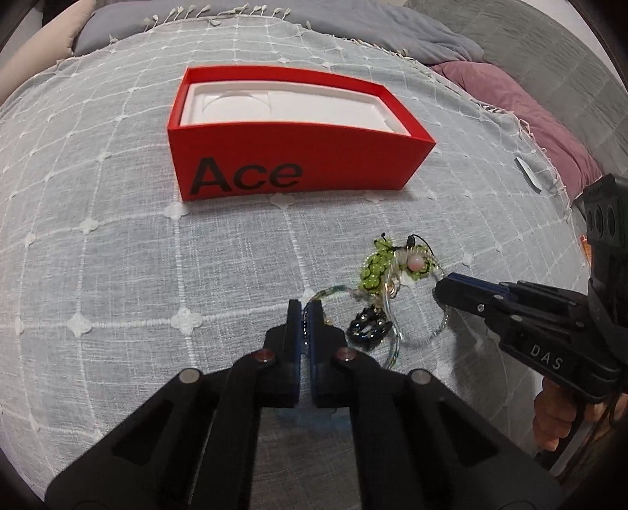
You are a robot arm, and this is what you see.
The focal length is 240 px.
Straight-line distance, the open red box near (290, 157) to the spot at pixel (205, 90)? A rough figure will do.
9 centimetres

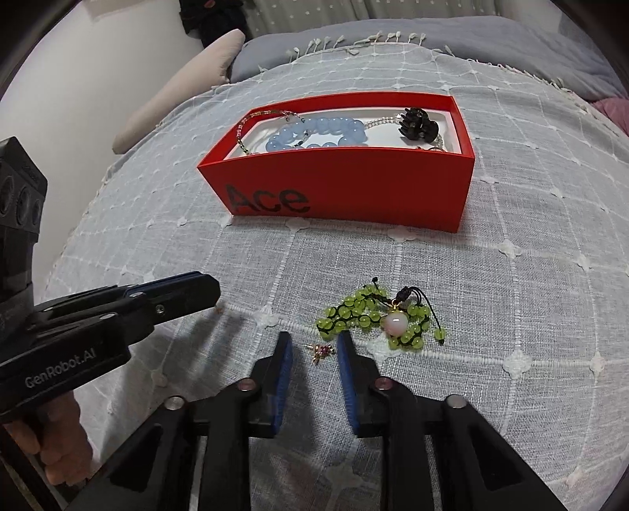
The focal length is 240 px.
Straight-line distance, the red box near (354, 193) to the small gold earring near (320, 351)? A rough figure will do.
9 centimetres

